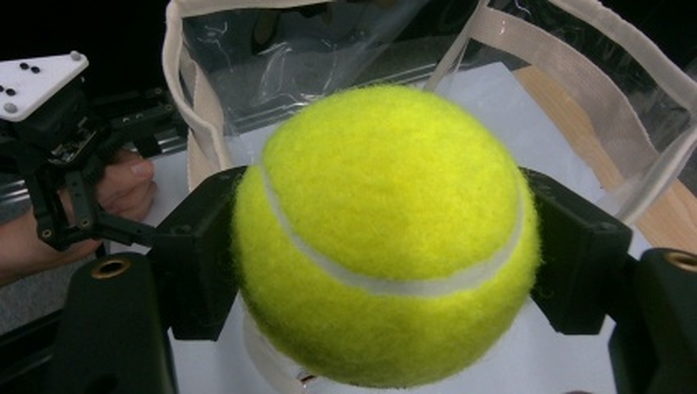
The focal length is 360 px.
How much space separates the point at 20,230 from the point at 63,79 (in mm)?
148

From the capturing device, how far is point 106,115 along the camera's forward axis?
10.96 inches

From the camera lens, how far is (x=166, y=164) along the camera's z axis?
39.1 cm

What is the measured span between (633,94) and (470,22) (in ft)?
0.44

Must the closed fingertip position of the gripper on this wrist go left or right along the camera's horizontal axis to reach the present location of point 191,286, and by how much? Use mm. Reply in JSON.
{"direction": "left", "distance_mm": 41}

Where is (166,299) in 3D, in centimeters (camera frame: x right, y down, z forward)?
(-3.8, 2.1, 7.4)

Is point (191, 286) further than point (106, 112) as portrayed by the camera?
No

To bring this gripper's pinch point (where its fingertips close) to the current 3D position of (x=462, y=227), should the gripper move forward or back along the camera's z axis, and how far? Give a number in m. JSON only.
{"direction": "back", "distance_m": 0.046}

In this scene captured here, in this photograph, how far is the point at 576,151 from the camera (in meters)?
0.39

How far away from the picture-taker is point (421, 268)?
0.208ft

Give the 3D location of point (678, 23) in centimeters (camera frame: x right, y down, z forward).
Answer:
(120.2, -63.0, 129.8)

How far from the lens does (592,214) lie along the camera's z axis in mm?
77

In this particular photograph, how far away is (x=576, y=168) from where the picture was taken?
0.38 m

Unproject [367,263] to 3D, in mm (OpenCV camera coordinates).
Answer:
(3, 12, 63)

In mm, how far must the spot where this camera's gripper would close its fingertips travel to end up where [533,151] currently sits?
349

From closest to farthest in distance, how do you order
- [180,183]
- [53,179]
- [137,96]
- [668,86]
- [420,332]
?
[420,332], [668,86], [53,179], [137,96], [180,183]

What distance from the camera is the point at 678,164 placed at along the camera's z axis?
0.14 metres

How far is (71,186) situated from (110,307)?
0.24 m

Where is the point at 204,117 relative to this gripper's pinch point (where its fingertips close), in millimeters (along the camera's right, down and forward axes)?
(-92, -52, 94)

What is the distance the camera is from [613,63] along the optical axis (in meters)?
0.23

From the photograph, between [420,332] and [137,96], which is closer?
[420,332]

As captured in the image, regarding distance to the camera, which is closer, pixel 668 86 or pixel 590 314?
pixel 590 314

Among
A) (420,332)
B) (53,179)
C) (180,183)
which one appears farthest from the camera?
(180,183)

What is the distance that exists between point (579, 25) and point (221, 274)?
11.47 inches

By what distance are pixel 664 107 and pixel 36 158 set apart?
0.39m

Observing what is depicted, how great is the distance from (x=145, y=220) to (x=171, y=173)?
5.8 cm

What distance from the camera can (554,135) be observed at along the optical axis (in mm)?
404
